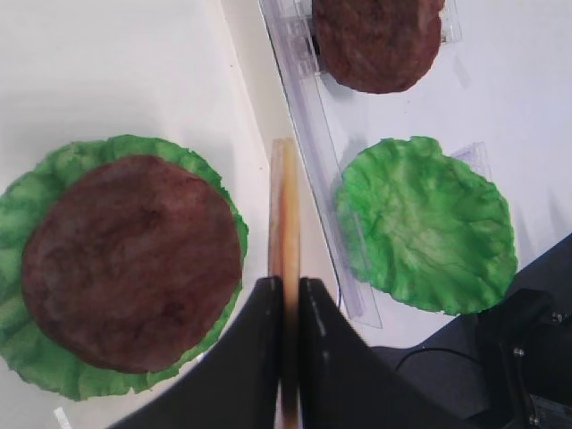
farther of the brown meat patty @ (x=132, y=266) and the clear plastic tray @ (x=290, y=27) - the clear plastic tray
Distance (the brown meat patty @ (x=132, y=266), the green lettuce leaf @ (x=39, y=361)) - 5.5 cm
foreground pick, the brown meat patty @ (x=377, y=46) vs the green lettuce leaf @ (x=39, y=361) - the green lettuce leaf
